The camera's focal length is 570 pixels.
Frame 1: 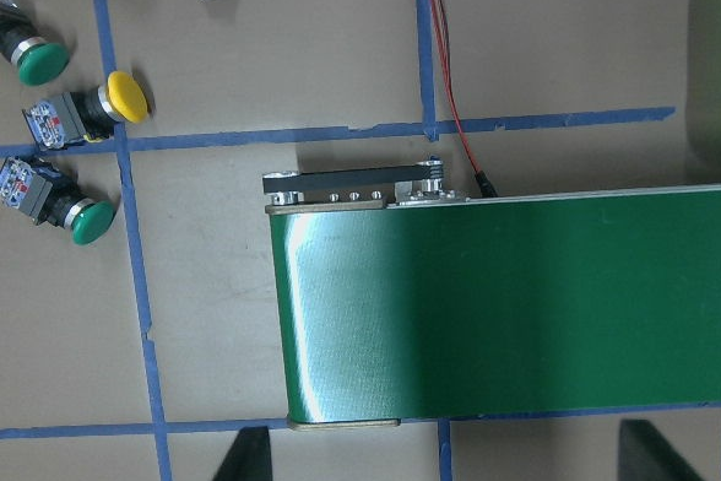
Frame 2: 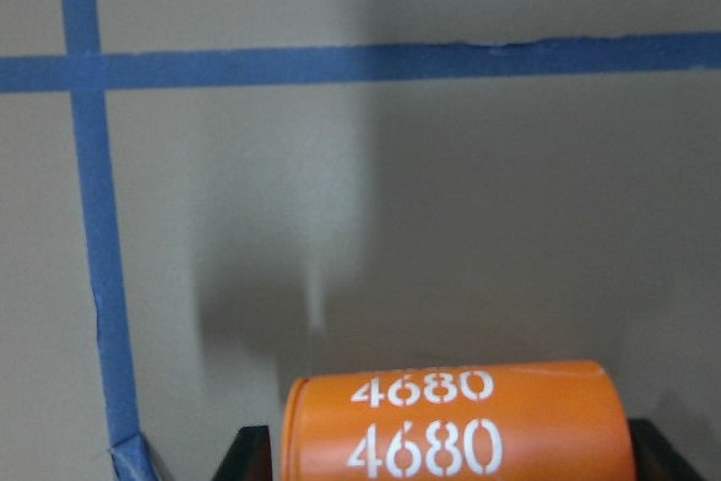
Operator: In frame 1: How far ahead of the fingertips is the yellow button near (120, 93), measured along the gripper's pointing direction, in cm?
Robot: 26.1 cm
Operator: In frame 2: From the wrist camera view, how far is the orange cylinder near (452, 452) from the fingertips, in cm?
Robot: 3.6 cm
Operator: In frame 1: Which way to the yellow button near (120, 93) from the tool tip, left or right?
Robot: left
